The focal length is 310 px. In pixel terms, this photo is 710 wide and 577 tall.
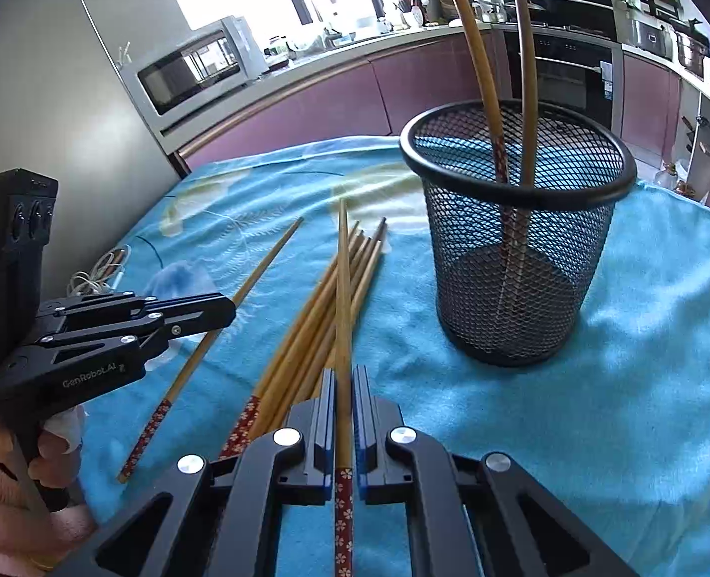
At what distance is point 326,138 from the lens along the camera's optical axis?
0.874m

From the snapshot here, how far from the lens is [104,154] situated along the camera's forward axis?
14.91 inches

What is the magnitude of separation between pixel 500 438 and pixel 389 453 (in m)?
0.070

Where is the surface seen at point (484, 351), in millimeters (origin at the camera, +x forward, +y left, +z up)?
(137, -63, -30)

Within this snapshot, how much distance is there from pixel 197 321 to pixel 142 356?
0.047m

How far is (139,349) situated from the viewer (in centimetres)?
10.4

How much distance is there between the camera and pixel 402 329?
16.6 centimetres

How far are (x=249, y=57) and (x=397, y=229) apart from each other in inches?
35.12

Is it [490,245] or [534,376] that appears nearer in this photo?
[490,245]

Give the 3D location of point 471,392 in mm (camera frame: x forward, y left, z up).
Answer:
(131, -55, -48)

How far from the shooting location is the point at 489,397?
0.416ft

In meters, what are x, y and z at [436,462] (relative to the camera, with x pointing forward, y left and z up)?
(0.065, -0.021, -0.042)

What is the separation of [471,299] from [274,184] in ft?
0.927

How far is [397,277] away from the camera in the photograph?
193mm

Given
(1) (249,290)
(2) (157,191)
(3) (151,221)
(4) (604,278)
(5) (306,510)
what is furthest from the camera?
(2) (157,191)

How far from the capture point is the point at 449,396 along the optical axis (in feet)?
0.442

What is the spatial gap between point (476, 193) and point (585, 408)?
114 mm

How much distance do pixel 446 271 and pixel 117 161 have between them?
0.595 metres

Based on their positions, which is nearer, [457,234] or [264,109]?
[457,234]

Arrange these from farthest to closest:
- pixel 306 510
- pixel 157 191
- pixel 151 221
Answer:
pixel 157 191
pixel 151 221
pixel 306 510

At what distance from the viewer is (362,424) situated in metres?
0.084

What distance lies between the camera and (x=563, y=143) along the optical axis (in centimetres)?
10.6

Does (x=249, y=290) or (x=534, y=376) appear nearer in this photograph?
(x=534, y=376)
